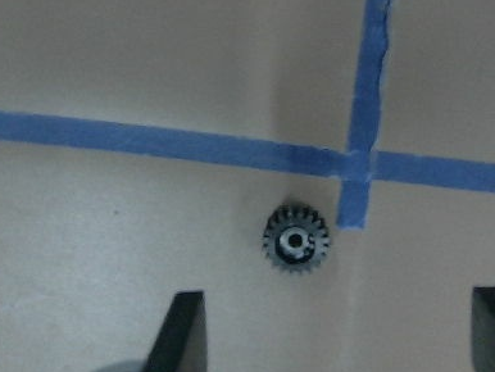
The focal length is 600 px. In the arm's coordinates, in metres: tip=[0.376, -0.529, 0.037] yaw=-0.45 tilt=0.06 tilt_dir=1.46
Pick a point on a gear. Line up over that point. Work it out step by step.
Gear: pixel (296, 235)
Going straight down, the gripper lands at: (330, 262)
Error right in the image ~ -0.011 m
Error up in the image ~ 0.010 m
Image right, in the arm's axes = (cos(yaw), sin(yaw)) = (cos(-0.45), sin(-0.45)) = (0.900, -0.435)
Image up, in the arm's axes = (-sin(yaw), cos(yaw)) = (0.435, 0.900)
Move = error right * image right + error up * image up = -0.011 * (0.900, -0.435) + 0.010 * (0.435, 0.900) = (-0.006, 0.014) m
Goal = tip + move = (0.376, -0.529) + (-0.006, 0.014) = (0.370, -0.515) m
Length of the move = sqrt((-0.006)**2 + 0.014**2) = 0.015 m
Lined up already (within 0.02 m)? 0.015 < 0.02, so yes
